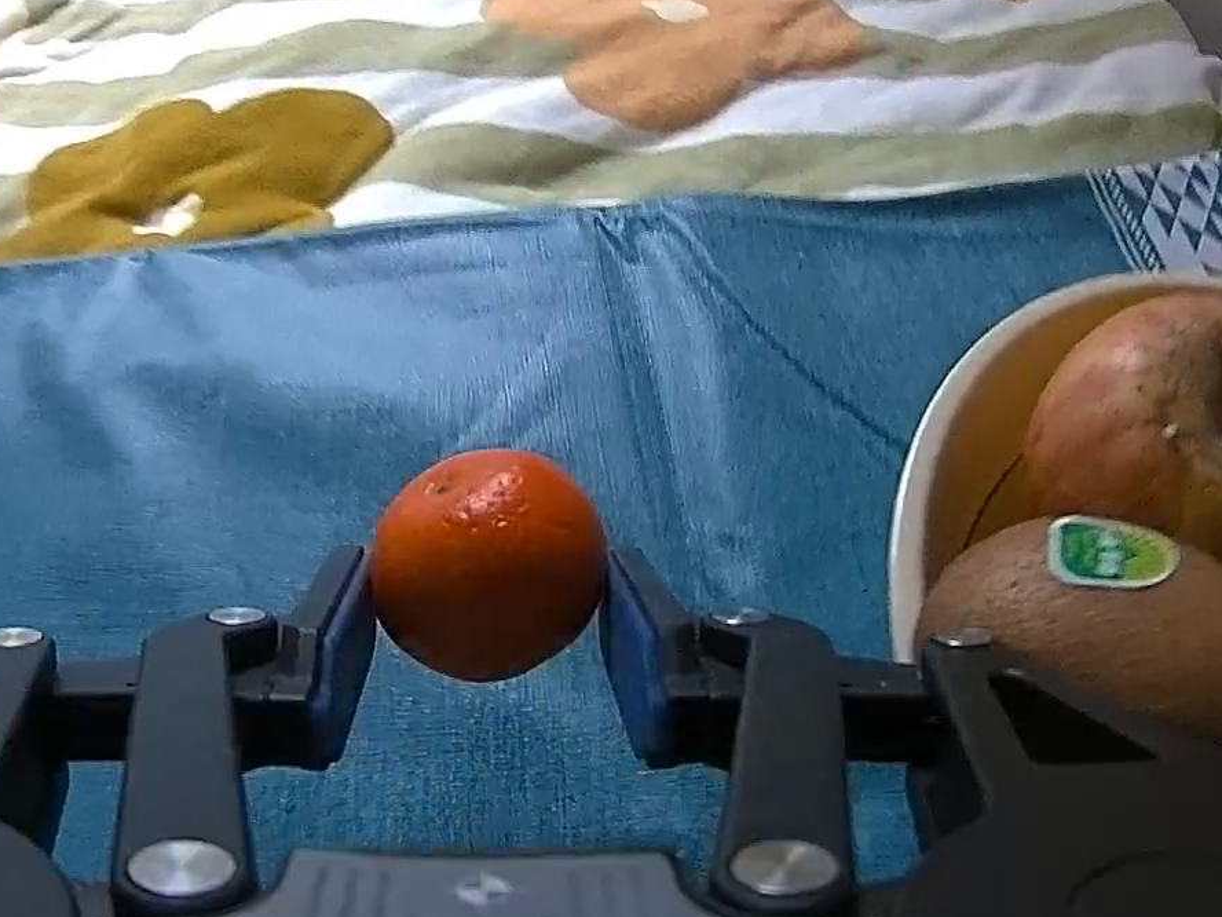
If the kiwi at (1188, 651) slides right in the image, does the sideways gap between it and the tangerine at (491, 547) get smaller?
1: yes 2: no
-> 2
If someone said the kiwi at (1188, 651) is to the right of the tangerine at (491, 547) in this photo, would they be right?
1: yes 2: no
-> 1
